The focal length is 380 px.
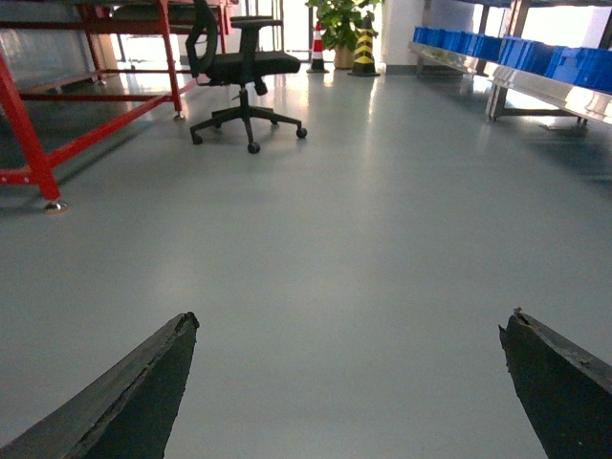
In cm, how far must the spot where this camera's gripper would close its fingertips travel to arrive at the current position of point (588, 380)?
5.2

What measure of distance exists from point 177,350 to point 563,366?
0.084 m

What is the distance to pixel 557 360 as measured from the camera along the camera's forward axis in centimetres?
7.8

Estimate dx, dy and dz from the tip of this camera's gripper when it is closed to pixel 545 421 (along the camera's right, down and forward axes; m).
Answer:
(0.043, 0.018, -0.017)

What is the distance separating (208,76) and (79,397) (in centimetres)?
208.8

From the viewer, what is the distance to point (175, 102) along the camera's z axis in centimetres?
253.7

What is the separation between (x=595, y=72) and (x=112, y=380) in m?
2.038

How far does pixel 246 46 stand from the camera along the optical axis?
5.908 feet

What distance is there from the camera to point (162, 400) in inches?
3.33

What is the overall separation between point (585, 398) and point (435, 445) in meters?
0.702

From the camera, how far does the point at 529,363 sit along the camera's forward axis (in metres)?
0.087

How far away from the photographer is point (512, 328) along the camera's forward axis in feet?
0.313

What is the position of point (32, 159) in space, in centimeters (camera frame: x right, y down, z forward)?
(-96.9, -27.6, 132.8)

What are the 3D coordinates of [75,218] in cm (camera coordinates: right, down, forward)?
(-85.5, -7.2, 138.1)

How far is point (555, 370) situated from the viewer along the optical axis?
79 mm

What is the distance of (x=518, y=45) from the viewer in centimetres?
205.3

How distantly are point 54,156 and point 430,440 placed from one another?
1.652 meters

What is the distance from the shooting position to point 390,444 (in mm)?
670

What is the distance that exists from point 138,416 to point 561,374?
8.6 cm

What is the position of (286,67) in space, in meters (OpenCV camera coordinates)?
(-0.128, -0.878, 1.958)
